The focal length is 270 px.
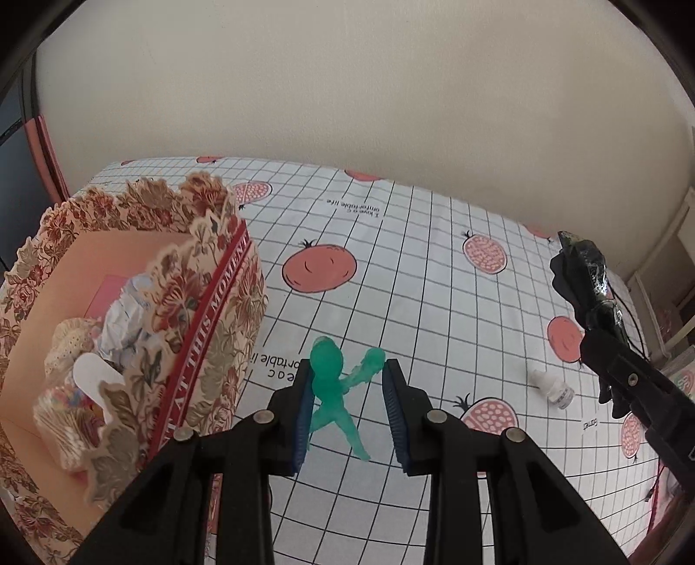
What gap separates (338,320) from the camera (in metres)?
0.223

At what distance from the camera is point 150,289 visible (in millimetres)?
84

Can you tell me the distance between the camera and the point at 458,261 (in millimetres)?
279

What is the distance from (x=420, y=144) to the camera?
0.365 m

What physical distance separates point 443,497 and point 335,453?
0.132 metres

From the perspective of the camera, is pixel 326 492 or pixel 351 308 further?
pixel 351 308

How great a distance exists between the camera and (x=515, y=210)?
392mm

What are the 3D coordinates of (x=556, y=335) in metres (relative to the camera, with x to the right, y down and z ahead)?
(0.236, 0.041, 0.230)

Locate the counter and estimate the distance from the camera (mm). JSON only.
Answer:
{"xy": [434, 269], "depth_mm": 268}

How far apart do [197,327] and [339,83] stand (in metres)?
0.409

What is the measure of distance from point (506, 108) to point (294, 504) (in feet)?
1.702

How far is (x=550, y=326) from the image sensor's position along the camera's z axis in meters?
0.236

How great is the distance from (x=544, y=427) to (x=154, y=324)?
287 mm

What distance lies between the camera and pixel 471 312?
0.239 meters

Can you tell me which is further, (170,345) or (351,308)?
(351,308)

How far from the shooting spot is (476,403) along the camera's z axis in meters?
0.186

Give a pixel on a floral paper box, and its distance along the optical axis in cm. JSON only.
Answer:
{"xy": [204, 313], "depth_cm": 11.8}

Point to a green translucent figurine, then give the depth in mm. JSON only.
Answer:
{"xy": [332, 386], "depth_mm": 111}

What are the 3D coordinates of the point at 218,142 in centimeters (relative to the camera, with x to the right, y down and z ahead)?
(-26.8, -32.7, 44.2)

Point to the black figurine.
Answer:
(582, 277)

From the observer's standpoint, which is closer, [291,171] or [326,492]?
[326,492]

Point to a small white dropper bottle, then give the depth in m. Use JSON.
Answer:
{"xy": [554, 386], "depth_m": 0.183}
